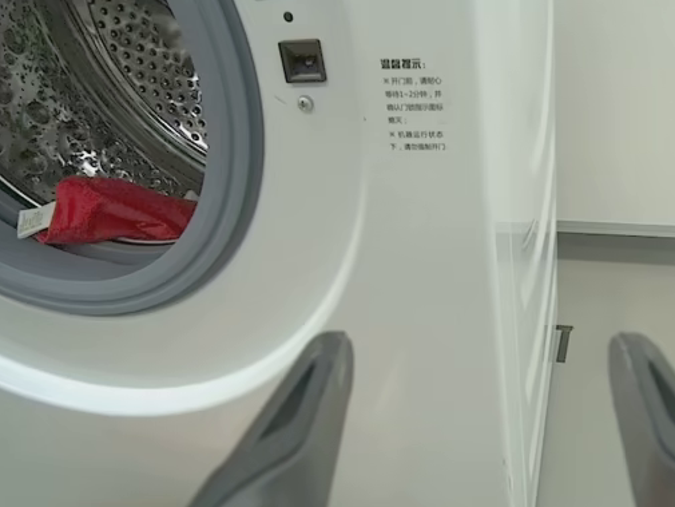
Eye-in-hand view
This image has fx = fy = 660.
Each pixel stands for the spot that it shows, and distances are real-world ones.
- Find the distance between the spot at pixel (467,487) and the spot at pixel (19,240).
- 36.3 cm
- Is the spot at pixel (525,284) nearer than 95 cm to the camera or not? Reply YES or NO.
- YES
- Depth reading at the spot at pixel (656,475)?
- 7.7 cm
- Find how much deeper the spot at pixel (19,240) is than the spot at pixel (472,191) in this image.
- 19.5 cm
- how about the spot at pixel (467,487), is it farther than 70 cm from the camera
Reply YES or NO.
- NO
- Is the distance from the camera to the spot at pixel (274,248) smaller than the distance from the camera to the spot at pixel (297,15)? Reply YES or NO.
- NO
